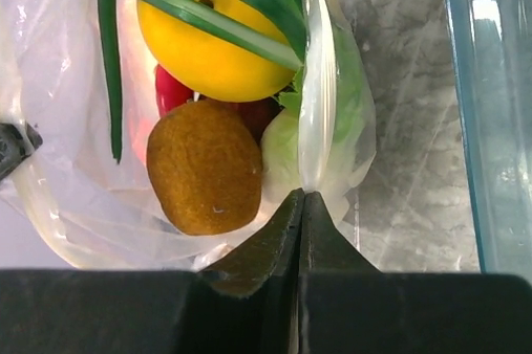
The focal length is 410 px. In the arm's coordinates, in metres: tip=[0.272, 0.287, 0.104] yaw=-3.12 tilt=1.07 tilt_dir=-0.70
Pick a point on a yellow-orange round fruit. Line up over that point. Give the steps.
Yellow-orange round fruit: pixel (219, 69)
Spot straight below the gripper: (462, 161)
Error right in the picture ≈ -0.051 m
Error up in the picture ≈ 0.045 m
Picture right, in the arm's axes = (cos(yaw), sin(yaw)) = (cos(-3.12), sin(-3.12)) = (-1.000, -0.022)
Picture up, in the arm's axes = (-sin(yaw), cos(yaw)) = (0.022, -1.000)
Move = error right × picture right + error up × picture up = -0.051 × (-1.000, -0.022) + 0.045 × (0.022, -1.000) = (0.052, -0.044) m
New position = tip + move = (0.272, 0.287) + (0.052, -0.044) = (0.324, 0.243) m
Distance to move = √(0.052² + (-0.044)²) = 0.068 m
Lined up to begin with (within 0.02 m)? 0.068 ≥ 0.02, so no
